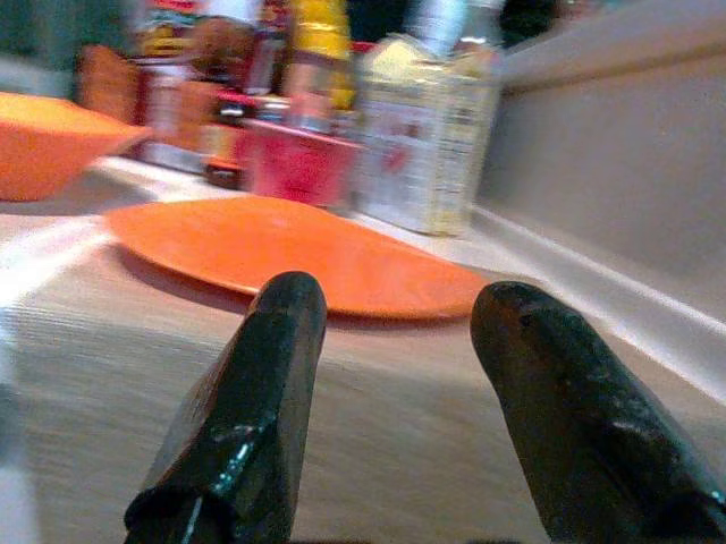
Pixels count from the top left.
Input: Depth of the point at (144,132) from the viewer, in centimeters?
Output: 31.1 cm.
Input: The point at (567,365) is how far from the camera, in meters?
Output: 0.068 m.
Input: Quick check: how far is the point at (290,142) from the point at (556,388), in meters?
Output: 0.406 m.
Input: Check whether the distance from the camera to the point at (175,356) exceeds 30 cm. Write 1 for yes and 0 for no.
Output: 0
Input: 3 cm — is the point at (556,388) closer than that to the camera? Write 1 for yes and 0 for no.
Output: 0
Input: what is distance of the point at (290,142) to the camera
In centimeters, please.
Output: 43.8 cm.
